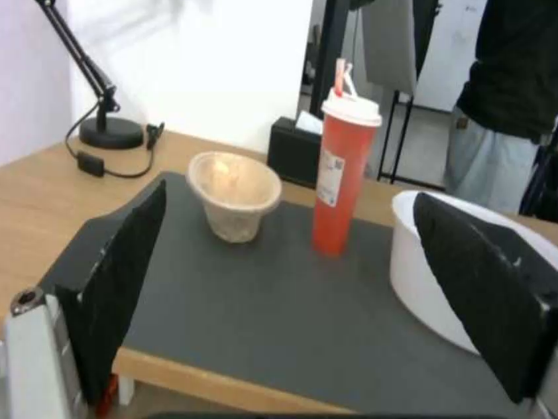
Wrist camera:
Prompt: Estimate depth: pixel column 445, row 32. (Unit: meters) Leave out the unit.
Response: 2.647

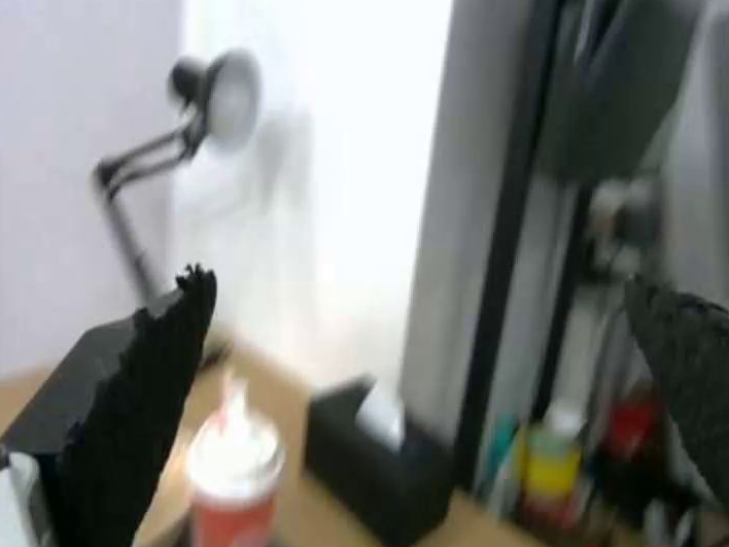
Prompt: Estimate depth: pixel column 515, row 64. (Unit: meters) Leave out the unit.
Response: 0.912

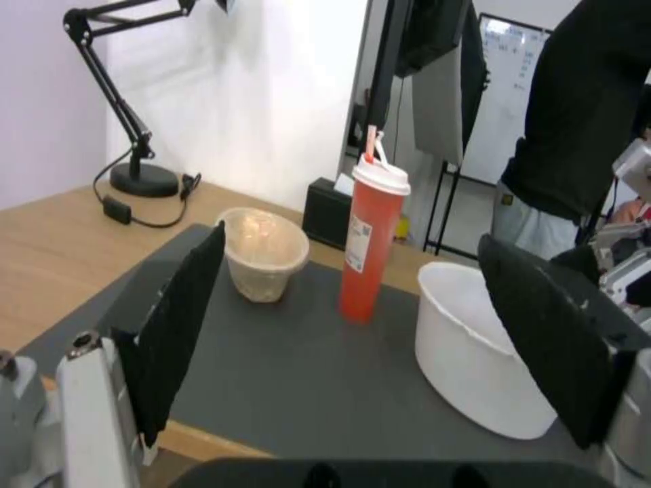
Prompt: Estimate depth: pixel column 27, row 166. (Unit: meters) Leave out the unit.
Response: 0.885

